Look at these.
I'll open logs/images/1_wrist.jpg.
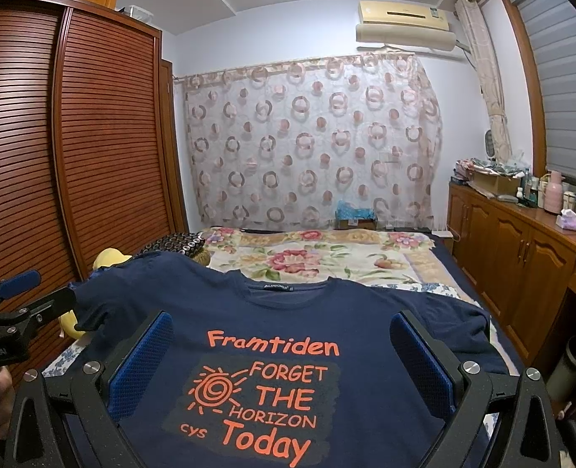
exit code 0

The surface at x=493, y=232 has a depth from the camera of 1.25 m.
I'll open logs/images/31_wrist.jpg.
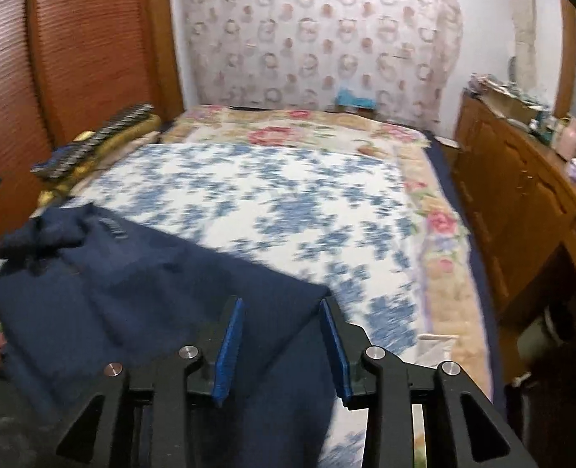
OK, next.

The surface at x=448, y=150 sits 1.67 m from the camera.
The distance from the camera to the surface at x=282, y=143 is 1.04 m.
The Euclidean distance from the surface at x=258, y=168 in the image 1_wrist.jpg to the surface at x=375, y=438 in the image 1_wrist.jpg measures 2.15 m.
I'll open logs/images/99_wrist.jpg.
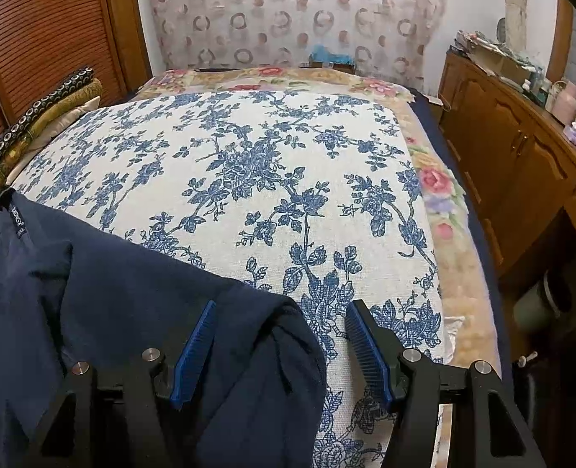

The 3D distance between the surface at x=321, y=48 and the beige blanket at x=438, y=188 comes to 1.58 m.
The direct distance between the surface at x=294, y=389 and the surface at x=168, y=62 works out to 2.45 m.
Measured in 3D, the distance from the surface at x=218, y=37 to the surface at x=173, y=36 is 0.41 m.
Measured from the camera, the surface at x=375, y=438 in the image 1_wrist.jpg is 0.18 m away.
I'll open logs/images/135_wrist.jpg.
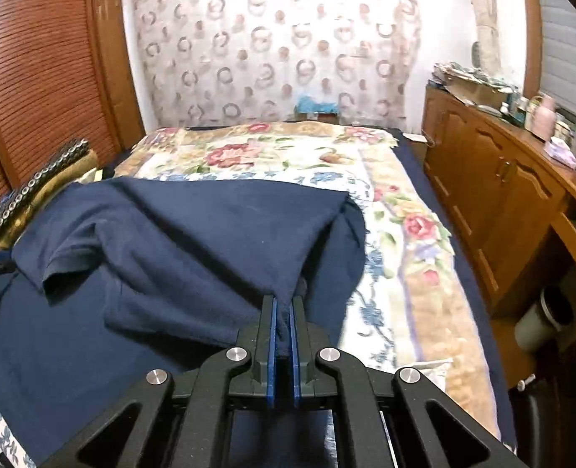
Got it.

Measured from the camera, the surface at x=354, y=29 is 1.39 m away.
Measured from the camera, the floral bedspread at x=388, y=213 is 0.73 m away.
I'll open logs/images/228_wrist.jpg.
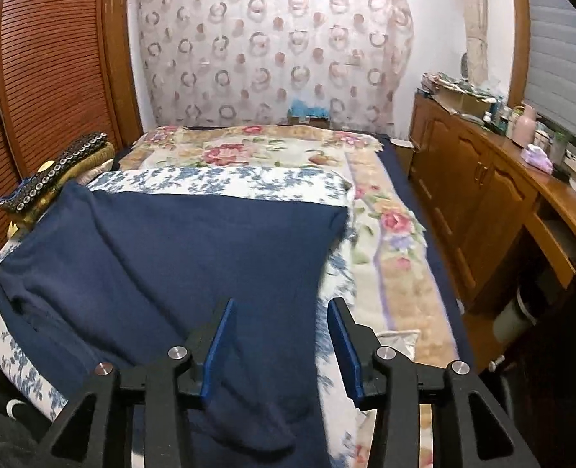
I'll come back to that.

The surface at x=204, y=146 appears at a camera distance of 1.26 m.
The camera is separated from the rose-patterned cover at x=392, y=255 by 0.65 m.
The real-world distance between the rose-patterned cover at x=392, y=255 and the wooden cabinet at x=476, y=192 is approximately 0.81 m.
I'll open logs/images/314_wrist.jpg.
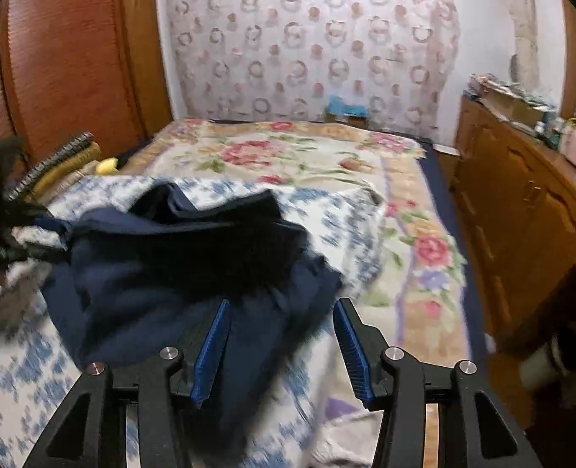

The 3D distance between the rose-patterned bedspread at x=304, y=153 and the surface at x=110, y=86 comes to 1.06 m.
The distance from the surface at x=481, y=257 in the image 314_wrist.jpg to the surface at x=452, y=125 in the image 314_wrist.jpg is 1.07 m.
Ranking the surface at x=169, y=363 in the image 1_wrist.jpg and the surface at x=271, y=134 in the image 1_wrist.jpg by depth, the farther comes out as the surface at x=271, y=134 in the image 1_wrist.jpg.
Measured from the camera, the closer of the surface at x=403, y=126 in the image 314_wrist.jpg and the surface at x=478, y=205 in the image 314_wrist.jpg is the surface at x=478, y=205 in the image 314_wrist.jpg.
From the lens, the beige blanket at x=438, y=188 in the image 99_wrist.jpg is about 0.54 m away.
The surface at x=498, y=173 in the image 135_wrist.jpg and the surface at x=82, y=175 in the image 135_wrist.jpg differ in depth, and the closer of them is the surface at x=82, y=175 in the image 135_wrist.jpg.
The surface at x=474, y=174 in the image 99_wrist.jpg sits 1.16 m from the camera.
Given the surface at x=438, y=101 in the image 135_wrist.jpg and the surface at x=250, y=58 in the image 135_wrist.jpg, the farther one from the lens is the surface at x=250, y=58 in the image 135_wrist.jpg.
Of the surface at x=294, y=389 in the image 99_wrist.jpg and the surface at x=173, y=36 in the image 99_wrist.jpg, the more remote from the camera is the surface at x=173, y=36 in the image 99_wrist.jpg.
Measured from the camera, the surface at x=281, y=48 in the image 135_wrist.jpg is 1.57 m away.
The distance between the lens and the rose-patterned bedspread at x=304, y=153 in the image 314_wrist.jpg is 1.08 m.
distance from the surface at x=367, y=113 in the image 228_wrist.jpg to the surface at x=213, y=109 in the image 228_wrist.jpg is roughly 1.26 m
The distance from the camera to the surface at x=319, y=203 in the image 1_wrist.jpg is 2.17 m.
